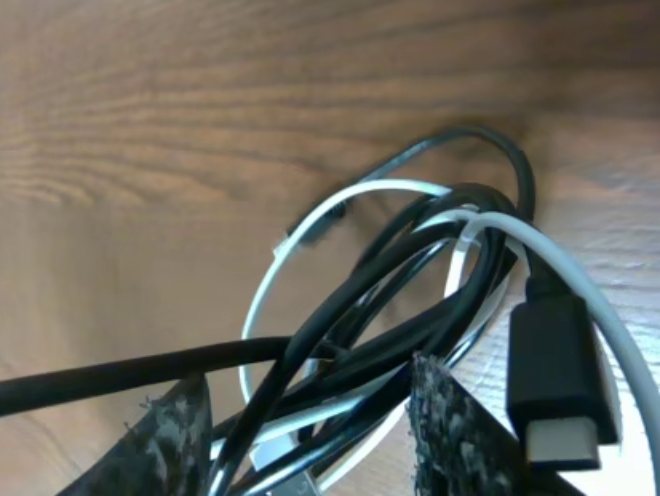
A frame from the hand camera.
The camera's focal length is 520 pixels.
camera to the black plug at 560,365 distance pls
84mm.
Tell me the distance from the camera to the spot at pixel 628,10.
146mm.
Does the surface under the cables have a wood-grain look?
Yes, it does
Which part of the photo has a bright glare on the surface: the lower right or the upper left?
The lower right
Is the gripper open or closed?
Open
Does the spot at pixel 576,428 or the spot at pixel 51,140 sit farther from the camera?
The spot at pixel 51,140.
